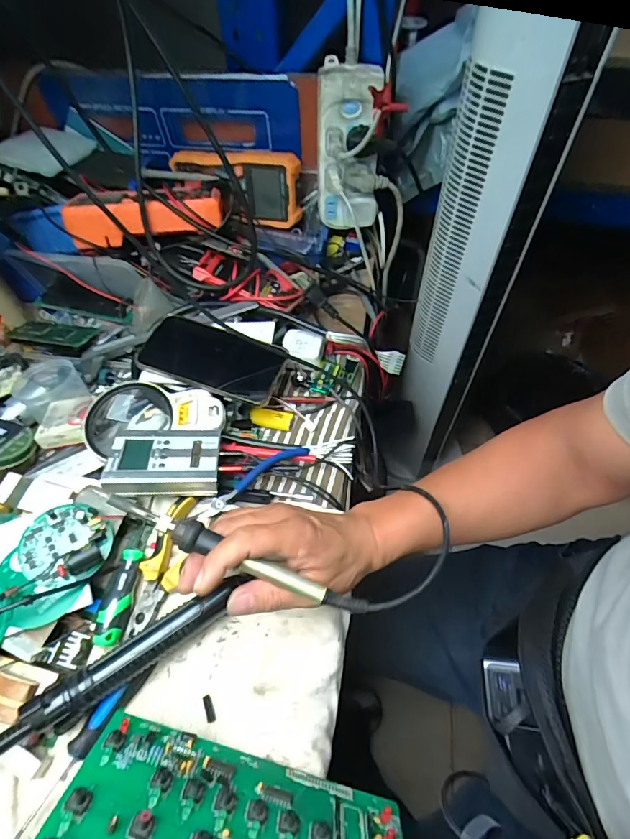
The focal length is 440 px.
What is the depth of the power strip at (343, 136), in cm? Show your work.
Endpoints: (348, 63), (348, 230)
Physical size ≈ 20.8 cm
Size in pixels = 230 - 63 = 167 px
Distance = focal length × physical size / size in pixels = 440 × 20.8 / 167 = 54.8 cm
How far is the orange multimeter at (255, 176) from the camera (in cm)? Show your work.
Endpoints: (169, 167), (301, 169)
Physical size ≈ 17.6 cm
Size in pixels = √((301 - 169)² + (169 - 167)²) = 132 px
Distance = focal length × physical size / size in pixels = 440 × 17.6 / 132 = 58.7 cm
